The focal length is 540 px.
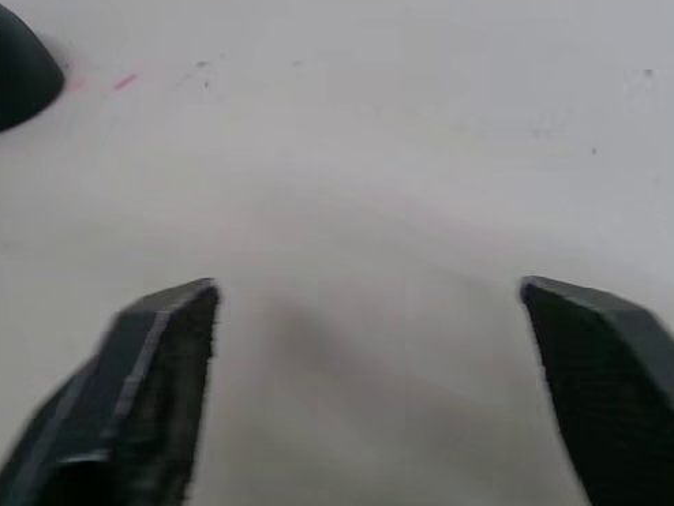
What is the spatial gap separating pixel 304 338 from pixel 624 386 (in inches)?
2.88

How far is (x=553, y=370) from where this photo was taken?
0.088m

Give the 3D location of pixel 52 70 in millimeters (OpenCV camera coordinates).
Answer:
(-116, -75, 216)

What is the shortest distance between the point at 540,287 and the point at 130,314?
0.068 metres

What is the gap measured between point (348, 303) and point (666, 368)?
7.8 cm

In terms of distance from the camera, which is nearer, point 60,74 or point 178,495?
point 178,495

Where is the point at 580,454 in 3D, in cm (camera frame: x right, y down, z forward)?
(3.5, 2.9, 7.7)

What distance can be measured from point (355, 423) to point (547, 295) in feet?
0.151

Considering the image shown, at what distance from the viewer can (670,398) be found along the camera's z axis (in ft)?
0.204

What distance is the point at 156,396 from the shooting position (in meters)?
0.066

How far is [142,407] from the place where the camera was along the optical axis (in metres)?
0.062

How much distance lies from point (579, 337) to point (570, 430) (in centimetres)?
1.4

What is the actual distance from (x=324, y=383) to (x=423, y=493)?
35mm

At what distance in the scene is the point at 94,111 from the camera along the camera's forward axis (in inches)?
8.23

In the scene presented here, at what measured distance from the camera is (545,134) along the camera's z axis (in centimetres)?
17.1

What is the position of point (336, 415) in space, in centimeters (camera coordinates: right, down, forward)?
(0.0, 3.4, 11.2)

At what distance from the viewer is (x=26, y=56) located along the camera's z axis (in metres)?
0.205

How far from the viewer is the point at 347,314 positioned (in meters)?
0.132

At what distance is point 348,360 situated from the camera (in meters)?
0.123
